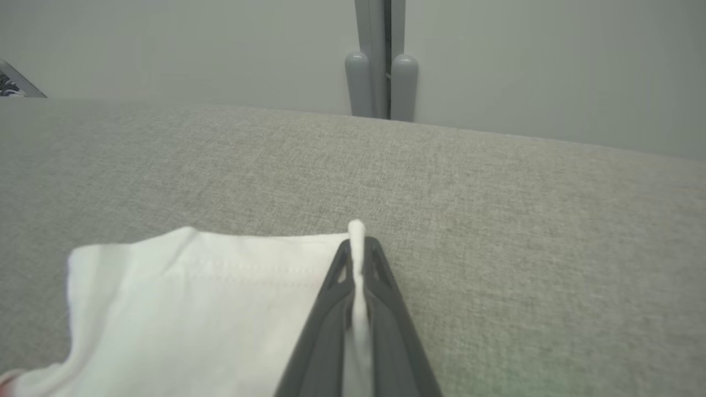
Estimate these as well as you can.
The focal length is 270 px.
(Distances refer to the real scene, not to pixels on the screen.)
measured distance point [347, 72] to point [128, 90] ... 22.3 inches.
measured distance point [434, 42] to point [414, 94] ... 3.1 inches.
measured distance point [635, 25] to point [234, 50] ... 21.8 inches.
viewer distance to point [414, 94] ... 16.8 inches.
